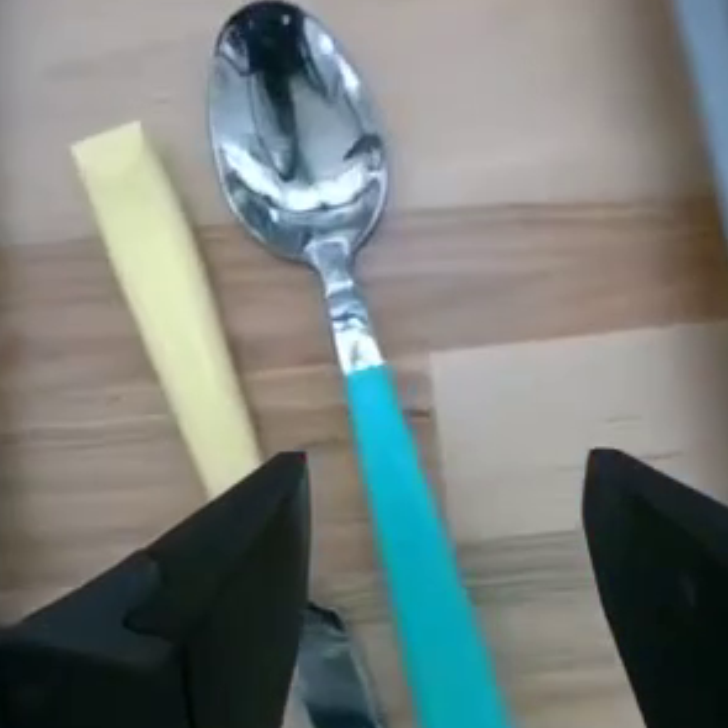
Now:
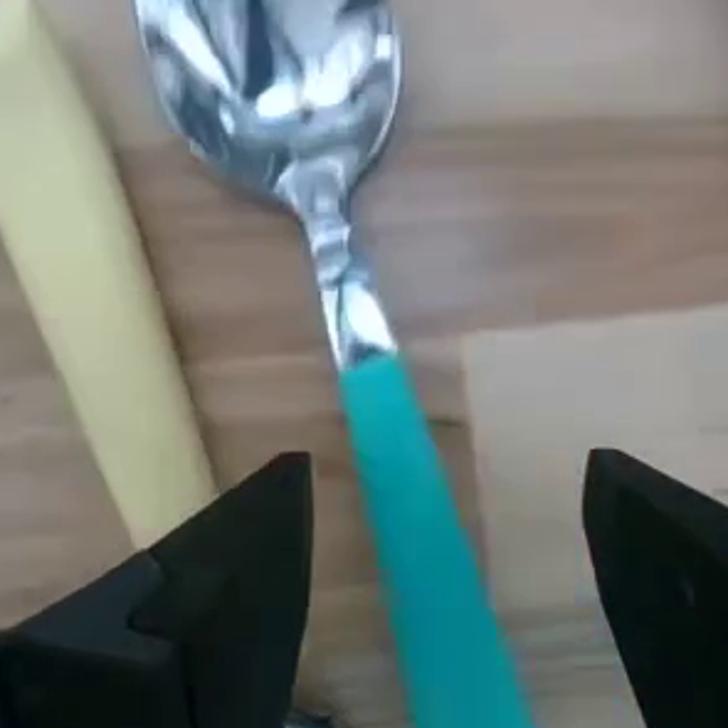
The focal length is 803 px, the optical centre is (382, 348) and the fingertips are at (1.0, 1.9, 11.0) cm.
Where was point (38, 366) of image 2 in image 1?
[143, 374]
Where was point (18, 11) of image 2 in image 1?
[136, 141]
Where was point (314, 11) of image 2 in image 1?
[331, 151]
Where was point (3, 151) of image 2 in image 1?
[124, 232]
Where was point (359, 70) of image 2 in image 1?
[359, 184]
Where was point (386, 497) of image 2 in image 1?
[375, 461]
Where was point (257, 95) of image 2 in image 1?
[291, 196]
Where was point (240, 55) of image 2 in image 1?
[280, 166]
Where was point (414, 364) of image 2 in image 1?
[396, 374]
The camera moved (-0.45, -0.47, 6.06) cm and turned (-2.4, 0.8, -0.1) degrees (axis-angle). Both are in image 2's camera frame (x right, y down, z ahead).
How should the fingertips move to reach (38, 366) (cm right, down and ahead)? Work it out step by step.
Match in image 1: (143, 374)
Lens distortion: small
With the camera's turn undone = (143, 374) rotated by (2.4, -0.8, 0.1) degrees = (131, 340)
Parallax in x = 131 - 38 = 93 px
Pixels from centre = 131 - 382 = -251 px
Depth = (focal length × move right - pixels from centre × move ahead) / parallax = (803 × (-0.45) - (-251) × 6.06) / 93 = (-361.35 - (-1521.06)) / 93 = 1159.71 / 93 = 12.5 cm
Right of the camera = (x - centre x) × depth / focal length = (38 - 382) × 12.5 / 803 = -5.4 cm
Down from the camera = (y - centre y) × depth / focal length = (366 - 348) × 12.5 / 803 = 0.3 cm
From the fingertips = (right, down, depth) - fingertips = (-5.4, 0.3, 12.5) - (1.0, 1.9, 11.0) = (-6.4, -1.6, 1.5) cm
If I closed now, would that point be between the fingertips? no
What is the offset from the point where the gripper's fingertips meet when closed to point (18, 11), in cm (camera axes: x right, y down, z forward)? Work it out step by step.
Match in image 1: (136, 141)
Lens distortion: small
With the camera's turn undone = (136, 141) rotated by (2.4, -0.8, 0.1) degrees = (121, 103)
Parallax in x = 121 - 18 = 103 px
Pixels from centre = 121 - 382 = -261 px
Depth = (focal length × move right - pixels from centre × move ahead) / parallax = (803 × (-0.45) - (-261) × 6.06) / 103 = (-361.35 - (-1581.66)) / 103 = 1220.31 / 103 = 11.8 cm
Right of the camera = (x - centre x) × depth / focal length = (18 - 382) × 11.8 / 803 = -5.3 cm
Down from the camera = (y - centre y) × depth / focal length = (11 - 348) × 11.8 / 803 = -5.0 cm
From the fingertips = (right, down, depth) - fingertips = (-5.3, -5.0, 11.8) - (1.0, 1.9, 11.0) = (-6.3, -6.9, 0.8) cm
If I closed now, would that point be between the fingertips? no
